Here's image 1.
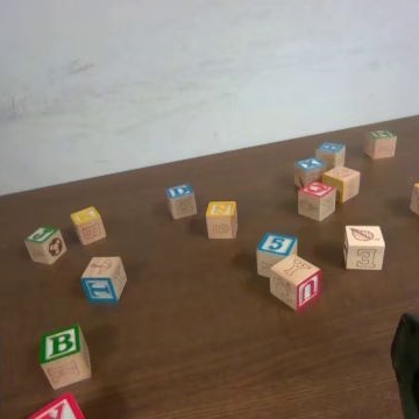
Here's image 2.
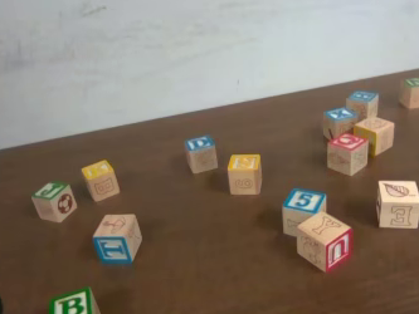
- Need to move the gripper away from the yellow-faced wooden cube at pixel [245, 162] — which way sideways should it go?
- left
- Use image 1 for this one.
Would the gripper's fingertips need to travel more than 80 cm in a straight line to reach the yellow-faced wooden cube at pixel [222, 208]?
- no
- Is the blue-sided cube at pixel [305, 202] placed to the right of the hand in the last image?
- yes
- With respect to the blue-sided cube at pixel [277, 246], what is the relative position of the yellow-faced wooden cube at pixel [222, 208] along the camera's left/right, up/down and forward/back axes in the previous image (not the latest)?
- left: 4.4 cm, up: 3.5 cm, forward: 6.9 cm
